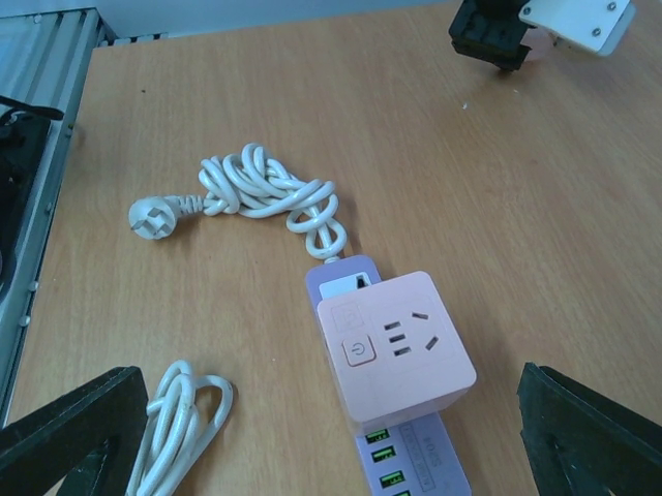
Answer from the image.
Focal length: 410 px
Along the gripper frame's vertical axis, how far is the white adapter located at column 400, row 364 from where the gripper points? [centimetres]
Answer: Move the gripper 5.4 cm down.
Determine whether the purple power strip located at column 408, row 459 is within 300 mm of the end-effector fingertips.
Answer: yes
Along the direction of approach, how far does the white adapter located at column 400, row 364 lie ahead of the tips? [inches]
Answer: Roughly 2.7 in.
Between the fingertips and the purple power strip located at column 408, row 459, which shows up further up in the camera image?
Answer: In the camera image, the fingertips appear further up.
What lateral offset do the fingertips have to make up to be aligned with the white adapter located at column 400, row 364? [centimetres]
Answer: It comes to 3.1 cm to the right.
